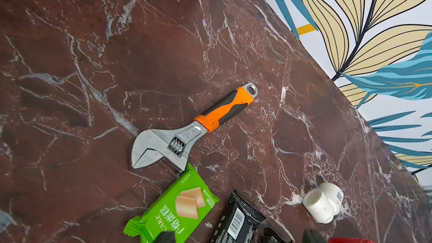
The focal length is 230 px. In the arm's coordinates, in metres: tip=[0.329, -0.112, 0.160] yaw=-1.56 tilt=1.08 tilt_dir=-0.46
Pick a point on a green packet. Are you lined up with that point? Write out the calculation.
Green packet: at (174, 207)
Spot straight below the gripper: (131, 232)
Gap right in the image ≈ 0.033 m
Gap up in the image ≈ 0.019 m
Image right, in the arm's axes = (cos(yaw), sin(yaw)) = (cos(-1.56), sin(-1.56)) = (0.011, -1.000)
Image up, in the arm's axes = (-sin(yaw), cos(yaw)) = (1.000, 0.011)
Move = gap right * image right + gap up * image up = 0.033 * (0.011, -1.000) + 0.019 * (1.000, 0.011) = (0.019, -0.033) m
Target = tip + move = (0.329, -0.112) + (0.019, -0.033) = (0.348, -0.145) m
Length of the move = sqrt(0.019^2 + (-0.033)^2) = 0.038 m
Lined up (within 0.02 m)? 0.038 >= 0.02, so no
